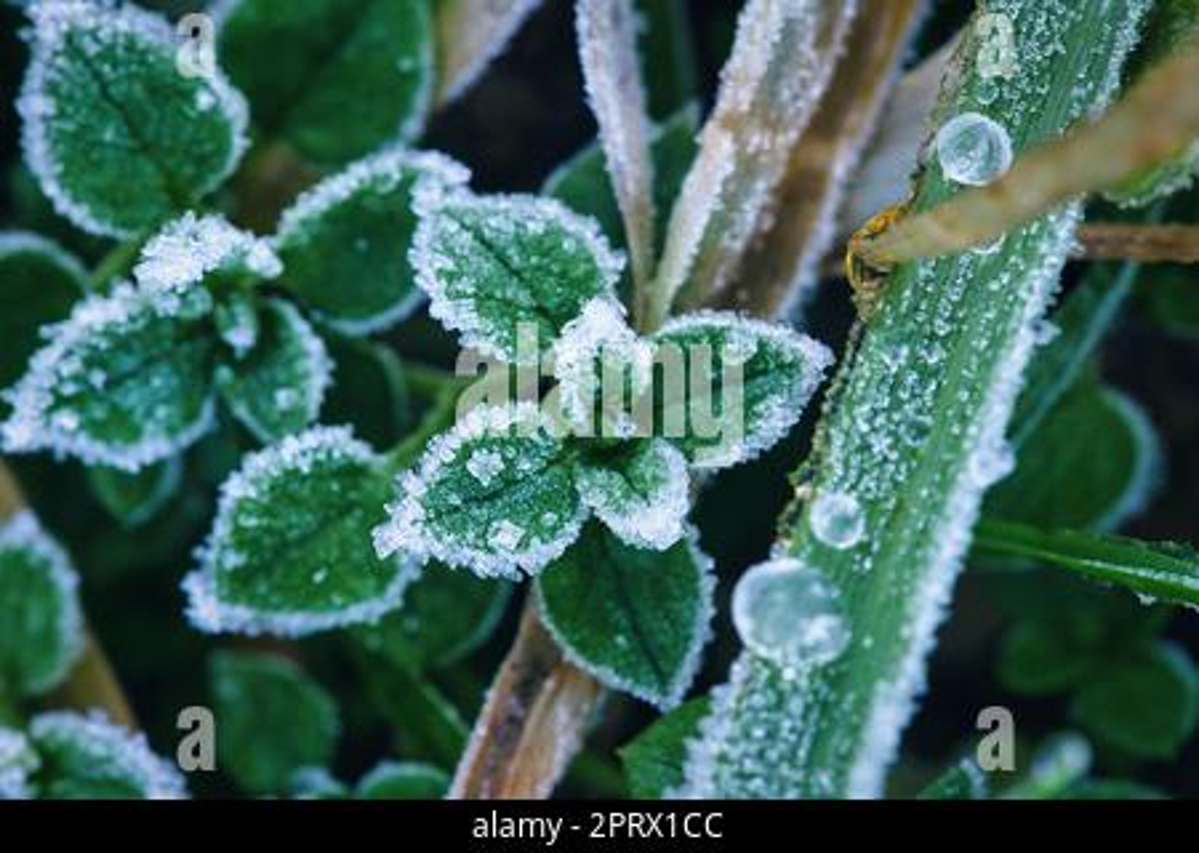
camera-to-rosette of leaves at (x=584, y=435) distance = 142 millimeters.
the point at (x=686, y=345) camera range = 142 millimeters.
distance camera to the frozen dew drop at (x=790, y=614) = 140 millimeters.
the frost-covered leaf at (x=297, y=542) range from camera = 151 millimeters.
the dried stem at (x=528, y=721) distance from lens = 156 millimeters.
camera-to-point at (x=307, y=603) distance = 150 millimeters.
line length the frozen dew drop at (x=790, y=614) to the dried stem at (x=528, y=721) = 23 millimeters.
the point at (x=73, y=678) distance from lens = 171 millimeters.
